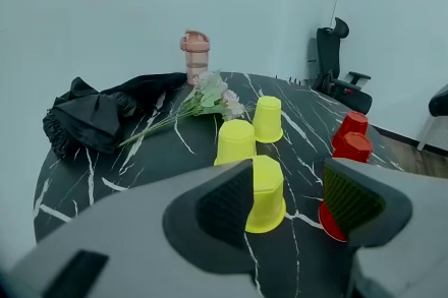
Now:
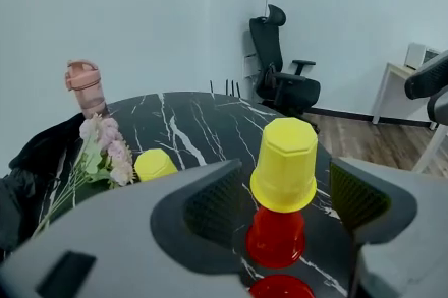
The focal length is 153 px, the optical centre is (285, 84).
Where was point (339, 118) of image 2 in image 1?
[385, 137]
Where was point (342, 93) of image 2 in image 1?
[392, 112]
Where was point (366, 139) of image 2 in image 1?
[407, 163]
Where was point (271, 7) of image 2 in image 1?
[337, 20]
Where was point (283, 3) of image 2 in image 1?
[348, 18]
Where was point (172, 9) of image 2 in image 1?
[259, 11]
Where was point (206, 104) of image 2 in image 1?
[285, 87]
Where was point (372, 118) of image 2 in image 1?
[417, 143]
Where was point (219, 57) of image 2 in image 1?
[287, 57]
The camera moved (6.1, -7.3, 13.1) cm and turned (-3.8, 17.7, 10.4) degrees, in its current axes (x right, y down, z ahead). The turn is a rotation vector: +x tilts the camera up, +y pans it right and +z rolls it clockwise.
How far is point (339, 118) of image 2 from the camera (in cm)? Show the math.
Match in image 1: (385, 137)
Lens distortion: too large to triangulate
Estimated depth ≈ 175.5 cm
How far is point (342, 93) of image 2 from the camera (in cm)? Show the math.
Match in image 1: (392, 112)
Lens distortion: too large to triangulate
Estimated depth ≈ 167.9 cm
